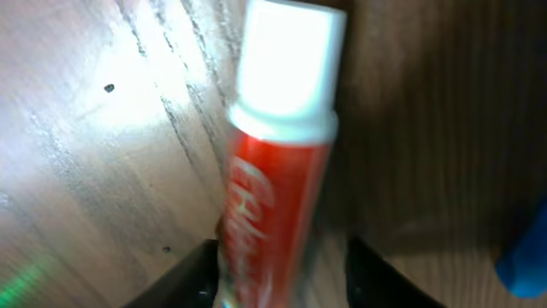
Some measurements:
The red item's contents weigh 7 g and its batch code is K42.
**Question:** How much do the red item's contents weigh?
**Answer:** 7 g

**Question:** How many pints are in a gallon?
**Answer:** 8 pints

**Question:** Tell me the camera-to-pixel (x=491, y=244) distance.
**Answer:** 3 in

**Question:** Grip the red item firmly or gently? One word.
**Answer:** Gently

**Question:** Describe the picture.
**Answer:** A red tube-like item with a white cap and pale lettering lies on a wooden surface near black gripper fingers, with part of a blue object at the right edge.

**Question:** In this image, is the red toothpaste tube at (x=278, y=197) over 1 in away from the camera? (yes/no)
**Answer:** yes

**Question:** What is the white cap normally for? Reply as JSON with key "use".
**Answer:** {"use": "closing the opening to keep the contents in"}

